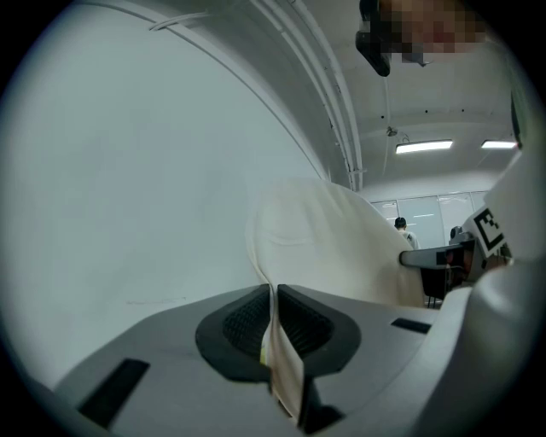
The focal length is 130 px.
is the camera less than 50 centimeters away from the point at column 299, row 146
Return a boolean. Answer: false
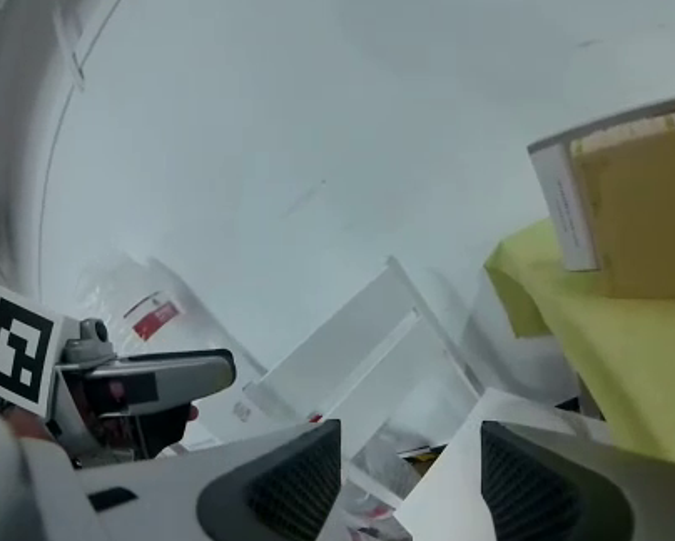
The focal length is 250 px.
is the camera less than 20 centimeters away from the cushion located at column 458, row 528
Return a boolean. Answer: false
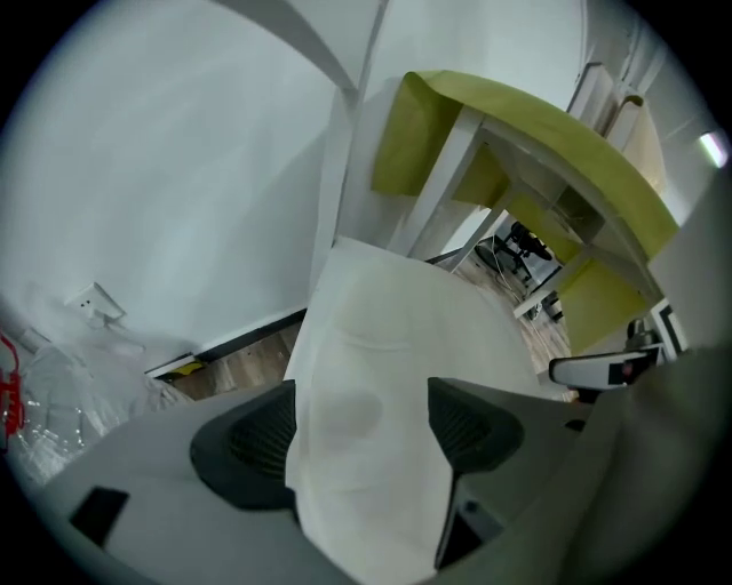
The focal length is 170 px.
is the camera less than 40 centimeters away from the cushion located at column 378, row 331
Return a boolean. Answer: true
